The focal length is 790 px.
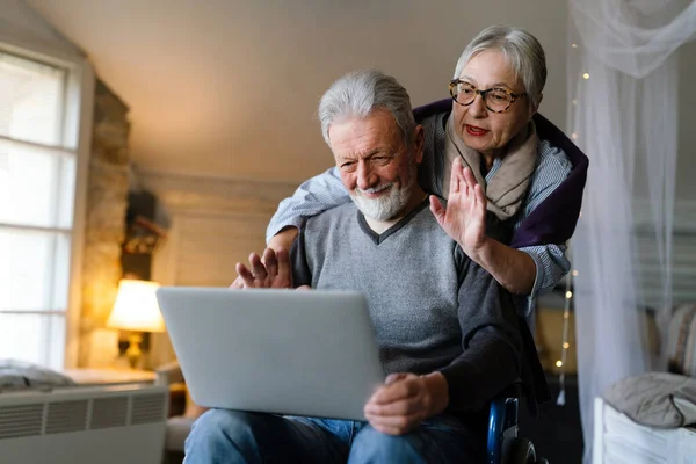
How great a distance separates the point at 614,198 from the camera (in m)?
3.17

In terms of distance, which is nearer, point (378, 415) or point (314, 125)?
point (378, 415)

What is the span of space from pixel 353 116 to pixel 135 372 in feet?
10.5

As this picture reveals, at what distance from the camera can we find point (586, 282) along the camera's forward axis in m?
3.35

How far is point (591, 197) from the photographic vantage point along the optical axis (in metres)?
3.22

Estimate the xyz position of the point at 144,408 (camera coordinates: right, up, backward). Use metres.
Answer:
(-0.93, -0.81, -3.64)

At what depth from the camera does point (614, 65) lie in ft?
9.77

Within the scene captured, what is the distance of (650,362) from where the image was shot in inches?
138

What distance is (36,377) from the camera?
130 inches

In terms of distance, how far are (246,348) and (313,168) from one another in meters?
4.60

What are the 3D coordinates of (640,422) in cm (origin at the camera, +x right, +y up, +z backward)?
(113, -74, -306)

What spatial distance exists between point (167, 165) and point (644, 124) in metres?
3.55

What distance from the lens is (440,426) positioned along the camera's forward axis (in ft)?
4.55

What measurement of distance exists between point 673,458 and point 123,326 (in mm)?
2953

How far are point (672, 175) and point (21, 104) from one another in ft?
10.8

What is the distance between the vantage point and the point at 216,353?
1325mm

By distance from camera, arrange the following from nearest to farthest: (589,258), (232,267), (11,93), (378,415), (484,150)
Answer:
(378,415) → (484,150) → (589,258) → (11,93) → (232,267)

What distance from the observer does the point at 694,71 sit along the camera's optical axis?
327 cm

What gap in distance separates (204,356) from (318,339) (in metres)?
0.24

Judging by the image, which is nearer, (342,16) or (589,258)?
(589,258)

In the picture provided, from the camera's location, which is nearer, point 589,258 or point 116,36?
point 589,258

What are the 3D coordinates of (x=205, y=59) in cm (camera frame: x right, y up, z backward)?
(-84, 102, -469)

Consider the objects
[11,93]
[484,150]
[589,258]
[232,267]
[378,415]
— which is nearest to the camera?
[378,415]
